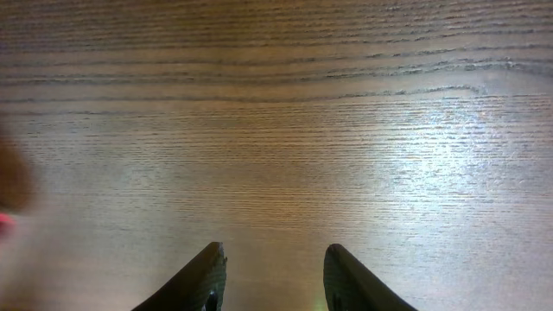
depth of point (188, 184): 19.4cm
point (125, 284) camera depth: 29.6cm
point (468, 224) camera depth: 18.5cm
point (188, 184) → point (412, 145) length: 14.4cm
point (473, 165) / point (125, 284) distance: 33.2cm
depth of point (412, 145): 15.5cm
